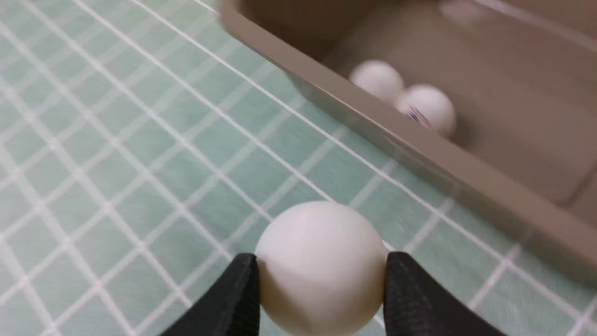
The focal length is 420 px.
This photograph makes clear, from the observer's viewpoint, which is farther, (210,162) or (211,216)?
(210,162)

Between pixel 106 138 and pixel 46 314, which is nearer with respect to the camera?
pixel 46 314

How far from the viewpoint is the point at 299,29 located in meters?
0.313

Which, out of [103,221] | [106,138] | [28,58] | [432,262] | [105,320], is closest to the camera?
[432,262]

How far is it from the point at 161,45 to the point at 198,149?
0.143 metres

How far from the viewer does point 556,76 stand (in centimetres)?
30.5

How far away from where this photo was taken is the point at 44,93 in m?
0.417

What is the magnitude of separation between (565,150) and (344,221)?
0.229m

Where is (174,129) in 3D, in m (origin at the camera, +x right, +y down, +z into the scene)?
(-0.113, -0.040, 0.360)

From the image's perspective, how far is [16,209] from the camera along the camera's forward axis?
0.347 metres

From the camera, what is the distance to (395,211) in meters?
0.284

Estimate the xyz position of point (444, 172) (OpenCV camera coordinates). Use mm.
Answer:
(62, -1, 193)

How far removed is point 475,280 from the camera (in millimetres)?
254

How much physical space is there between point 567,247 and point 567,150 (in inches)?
5.39

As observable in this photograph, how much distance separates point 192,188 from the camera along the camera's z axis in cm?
32.5

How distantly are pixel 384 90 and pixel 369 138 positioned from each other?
3.8 centimetres

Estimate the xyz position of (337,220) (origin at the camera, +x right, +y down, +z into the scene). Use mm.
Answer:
(8, 12, 113)

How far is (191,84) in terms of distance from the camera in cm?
38.3

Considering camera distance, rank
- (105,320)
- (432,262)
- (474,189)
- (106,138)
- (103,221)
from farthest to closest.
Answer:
(106,138) > (103,221) > (105,320) > (432,262) > (474,189)

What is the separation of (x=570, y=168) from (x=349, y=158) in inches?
5.62

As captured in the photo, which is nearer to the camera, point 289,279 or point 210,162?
point 289,279

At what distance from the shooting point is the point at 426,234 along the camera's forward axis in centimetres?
27.2

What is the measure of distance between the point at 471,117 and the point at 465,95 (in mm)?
21
